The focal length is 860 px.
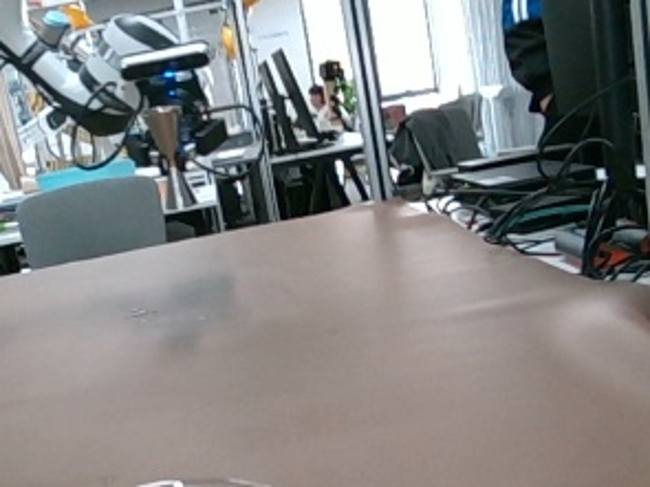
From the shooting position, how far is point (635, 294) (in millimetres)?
817

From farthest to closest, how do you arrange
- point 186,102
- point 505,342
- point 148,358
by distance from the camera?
point 186,102, point 148,358, point 505,342

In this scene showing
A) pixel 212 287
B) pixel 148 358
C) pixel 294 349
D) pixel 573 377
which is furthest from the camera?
pixel 212 287

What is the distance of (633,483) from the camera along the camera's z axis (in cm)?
46.3

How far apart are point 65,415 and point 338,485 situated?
32.8cm

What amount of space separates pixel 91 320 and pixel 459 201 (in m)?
0.693

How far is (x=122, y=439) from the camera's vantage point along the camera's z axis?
65.7 cm

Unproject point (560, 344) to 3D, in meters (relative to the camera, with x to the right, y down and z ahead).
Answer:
(0.193, 0.085, 0.717)

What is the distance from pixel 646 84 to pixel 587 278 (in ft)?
1.083

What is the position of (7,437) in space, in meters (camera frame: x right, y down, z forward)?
(-0.275, 0.168, 0.708)

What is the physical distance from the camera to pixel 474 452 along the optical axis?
0.536m

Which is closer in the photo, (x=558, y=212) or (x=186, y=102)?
(x=186, y=102)

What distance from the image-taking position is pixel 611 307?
2.586 feet

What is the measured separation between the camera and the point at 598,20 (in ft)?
3.809

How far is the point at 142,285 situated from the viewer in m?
1.347

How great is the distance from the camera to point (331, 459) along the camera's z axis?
55.7cm

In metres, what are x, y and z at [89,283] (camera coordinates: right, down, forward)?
(-0.414, 0.070, 1.466)

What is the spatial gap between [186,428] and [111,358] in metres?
0.297

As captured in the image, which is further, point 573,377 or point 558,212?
point 558,212

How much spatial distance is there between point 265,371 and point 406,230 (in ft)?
2.210

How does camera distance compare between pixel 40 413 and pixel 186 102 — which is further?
pixel 186 102

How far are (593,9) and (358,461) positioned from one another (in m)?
0.824

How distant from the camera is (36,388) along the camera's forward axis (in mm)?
849
